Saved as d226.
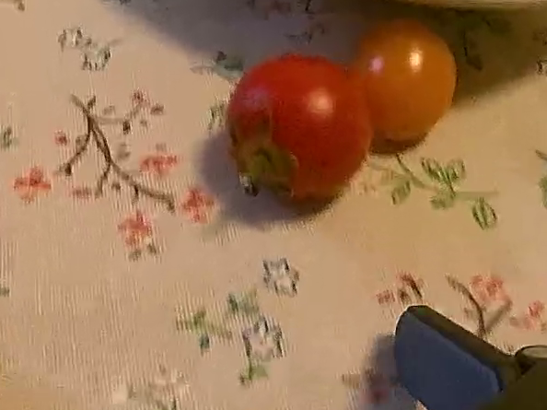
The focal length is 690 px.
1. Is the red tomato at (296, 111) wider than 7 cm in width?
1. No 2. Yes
1
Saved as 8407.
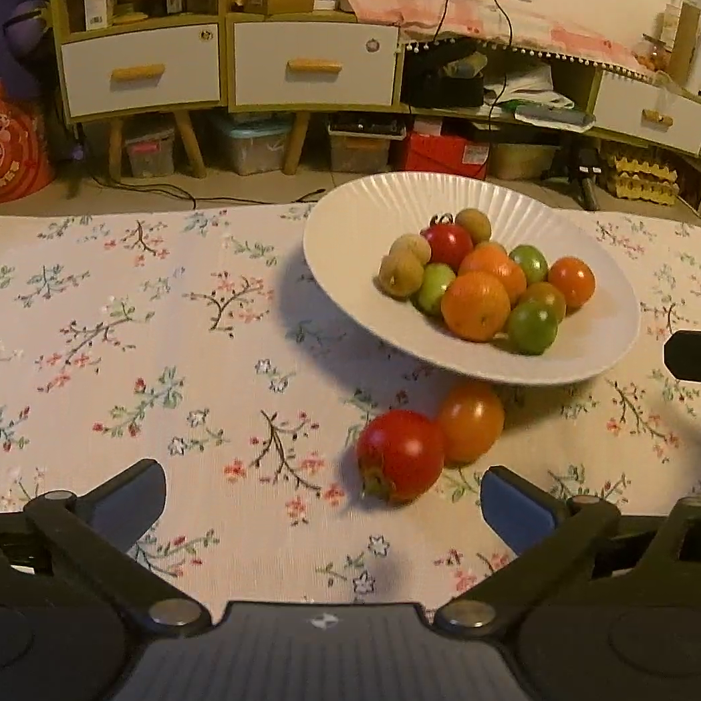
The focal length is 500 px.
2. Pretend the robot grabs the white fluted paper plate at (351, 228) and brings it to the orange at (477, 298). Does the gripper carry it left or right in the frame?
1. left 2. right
2
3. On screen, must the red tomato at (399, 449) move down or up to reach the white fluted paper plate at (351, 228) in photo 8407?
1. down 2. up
2
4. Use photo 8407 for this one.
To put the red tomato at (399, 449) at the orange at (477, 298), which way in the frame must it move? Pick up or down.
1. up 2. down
1
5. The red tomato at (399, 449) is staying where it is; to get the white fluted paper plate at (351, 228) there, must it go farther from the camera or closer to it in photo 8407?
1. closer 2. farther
1
